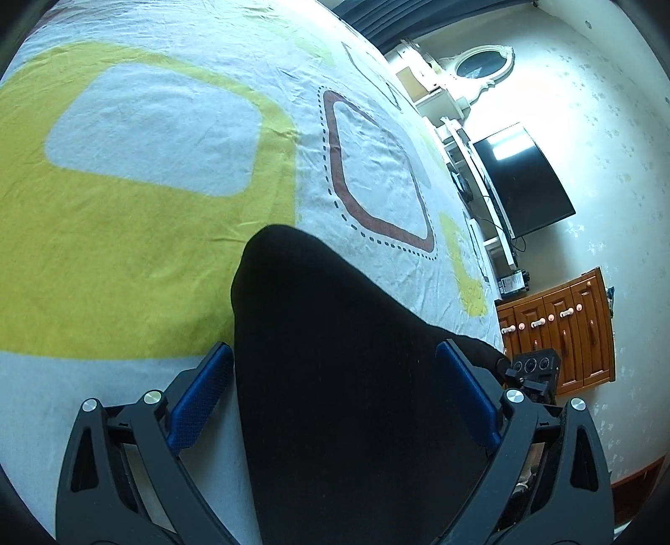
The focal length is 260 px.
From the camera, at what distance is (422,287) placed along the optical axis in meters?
0.275

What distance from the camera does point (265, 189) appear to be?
0.499ft

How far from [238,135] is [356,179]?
129 mm

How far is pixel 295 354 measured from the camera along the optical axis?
11.9 cm

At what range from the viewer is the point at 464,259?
1.597ft

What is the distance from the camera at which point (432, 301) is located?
284 millimetres

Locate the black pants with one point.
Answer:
(335, 377)

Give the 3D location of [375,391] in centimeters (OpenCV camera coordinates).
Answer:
(2.5, 7.2, 14.1)

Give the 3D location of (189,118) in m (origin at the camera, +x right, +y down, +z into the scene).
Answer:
(-0.089, -0.094, 0.121)

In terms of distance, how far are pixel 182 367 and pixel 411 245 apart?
26.2 centimetres

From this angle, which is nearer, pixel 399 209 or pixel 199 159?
pixel 199 159

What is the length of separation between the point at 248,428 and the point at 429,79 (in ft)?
8.238

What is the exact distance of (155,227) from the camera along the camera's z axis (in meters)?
0.094

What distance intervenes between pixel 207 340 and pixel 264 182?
0.334 ft

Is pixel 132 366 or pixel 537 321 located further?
pixel 537 321

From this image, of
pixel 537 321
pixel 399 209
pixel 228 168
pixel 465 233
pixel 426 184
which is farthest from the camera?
pixel 537 321

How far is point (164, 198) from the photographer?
0.101 metres

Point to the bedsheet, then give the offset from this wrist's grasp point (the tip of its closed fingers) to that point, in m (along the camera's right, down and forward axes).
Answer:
(147, 210), offset (-0.085, -0.062, -0.038)

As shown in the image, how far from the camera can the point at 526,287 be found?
139.4cm
